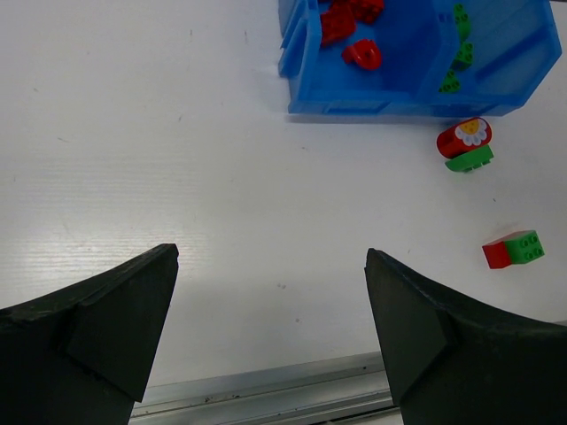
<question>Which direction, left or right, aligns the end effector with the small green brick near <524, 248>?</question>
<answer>Right.</answer>
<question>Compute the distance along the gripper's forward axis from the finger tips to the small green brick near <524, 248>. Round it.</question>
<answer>Approx. 6 in.</answer>
